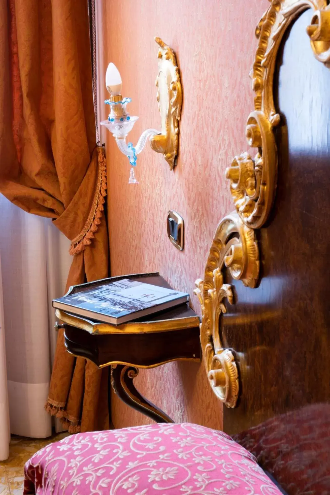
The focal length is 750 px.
The real-world width of the gold leaf scrollwork seen at (x=214, y=295) is close to 0.4 ft.
Physically, the hardcover book is about 1.2 ft in length.
Judging from the image, the gold leaf scrollwork seen at (x=214, y=295) is about 1.3 ft long.
Based on the photo, the length of the light switch plate is estimated at 0.4 ft.
Of the pair the gold leaf scrollwork seen at (x=214, y=295) and the hardcover book, the one farther out is the hardcover book.
